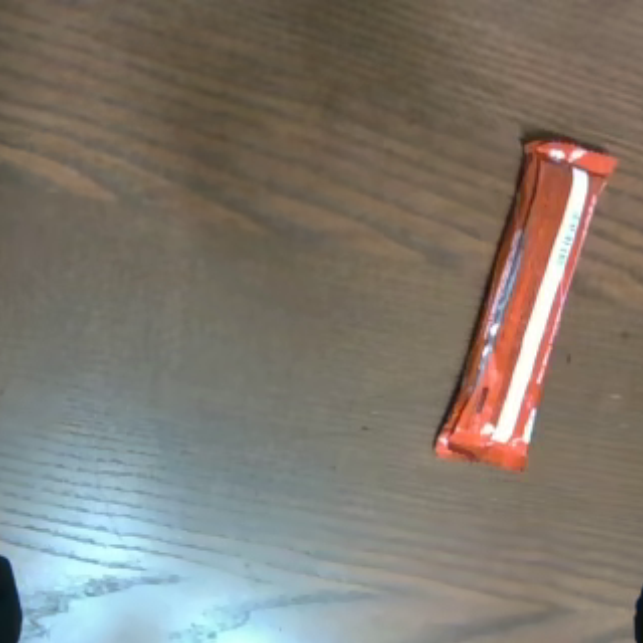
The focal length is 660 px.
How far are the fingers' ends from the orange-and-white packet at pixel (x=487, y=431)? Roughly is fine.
11 inches
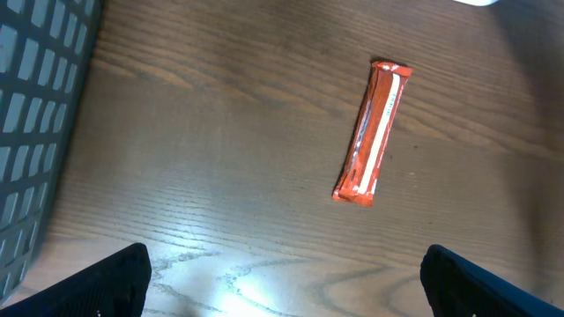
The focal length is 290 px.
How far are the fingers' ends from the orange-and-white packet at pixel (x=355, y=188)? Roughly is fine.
11 inches
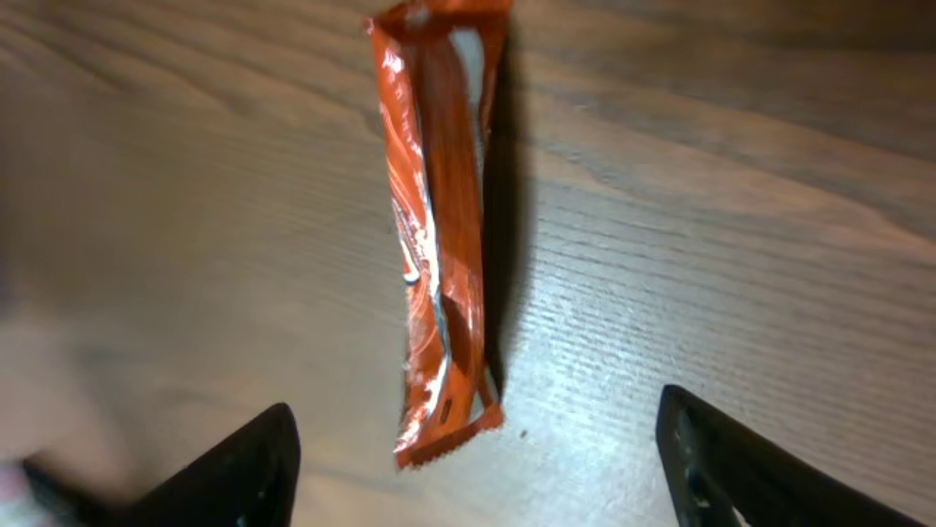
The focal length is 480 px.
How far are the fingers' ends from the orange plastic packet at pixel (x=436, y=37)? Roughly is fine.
4 inches
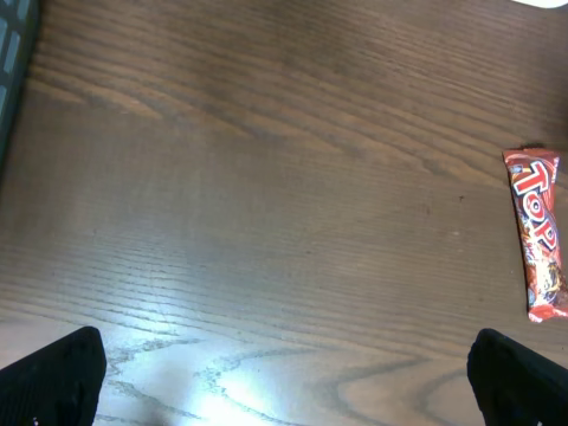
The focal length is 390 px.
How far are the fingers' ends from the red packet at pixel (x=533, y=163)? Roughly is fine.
15 inches
